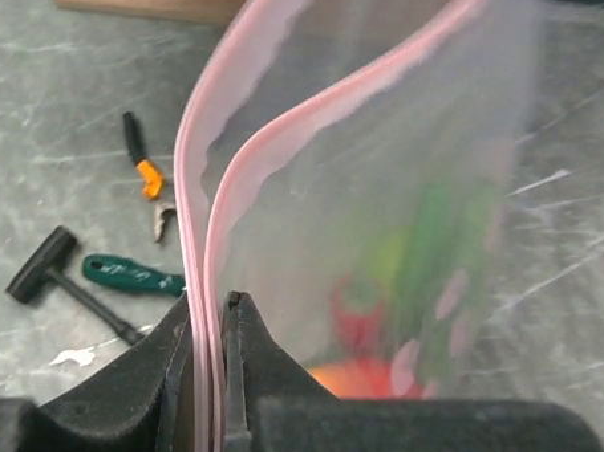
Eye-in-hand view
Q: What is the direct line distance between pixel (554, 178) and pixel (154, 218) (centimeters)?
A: It comes to 32.7 cm.
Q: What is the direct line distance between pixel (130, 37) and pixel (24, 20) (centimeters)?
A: It comes to 13.2 cm.
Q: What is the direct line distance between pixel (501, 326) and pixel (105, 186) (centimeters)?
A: It comes to 34.7 cm.
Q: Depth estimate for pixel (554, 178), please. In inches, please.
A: Roughly 18.7 in.
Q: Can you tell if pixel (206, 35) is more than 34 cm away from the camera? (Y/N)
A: Y.
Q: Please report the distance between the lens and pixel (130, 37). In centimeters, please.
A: About 57.0 cm.
